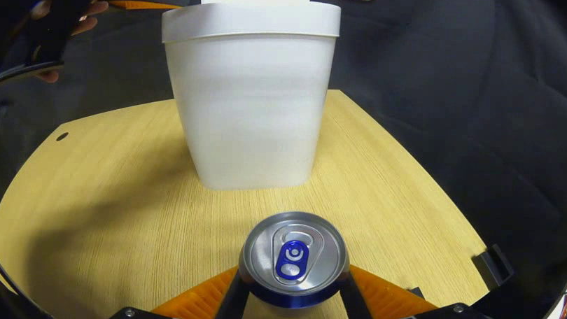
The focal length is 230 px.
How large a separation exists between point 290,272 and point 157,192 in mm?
279

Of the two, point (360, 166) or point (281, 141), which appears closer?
point (281, 141)

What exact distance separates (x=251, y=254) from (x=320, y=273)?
0.038 metres

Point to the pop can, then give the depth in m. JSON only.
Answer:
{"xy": [294, 259], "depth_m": 0.105}

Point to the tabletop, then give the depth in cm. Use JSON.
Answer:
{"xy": [120, 217], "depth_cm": 25.2}

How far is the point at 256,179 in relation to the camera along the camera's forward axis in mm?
310

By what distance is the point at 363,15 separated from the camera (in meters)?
0.474

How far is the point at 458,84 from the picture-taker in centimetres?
51.4

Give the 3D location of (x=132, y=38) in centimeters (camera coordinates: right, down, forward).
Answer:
(-40.9, -38.2, 41.4)

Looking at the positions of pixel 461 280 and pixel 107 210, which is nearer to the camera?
pixel 461 280

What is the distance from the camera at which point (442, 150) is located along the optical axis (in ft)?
2.125

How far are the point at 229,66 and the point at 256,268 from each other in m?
0.209

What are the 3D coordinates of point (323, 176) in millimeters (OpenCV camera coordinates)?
(62, 30, 342)

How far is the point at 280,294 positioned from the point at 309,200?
210 millimetres

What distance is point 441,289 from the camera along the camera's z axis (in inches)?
6.72

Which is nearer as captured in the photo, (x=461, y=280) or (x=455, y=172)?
(x=461, y=280)

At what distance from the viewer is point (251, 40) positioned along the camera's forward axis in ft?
0.645

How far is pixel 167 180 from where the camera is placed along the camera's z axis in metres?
0.323

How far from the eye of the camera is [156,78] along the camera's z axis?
1.817ft
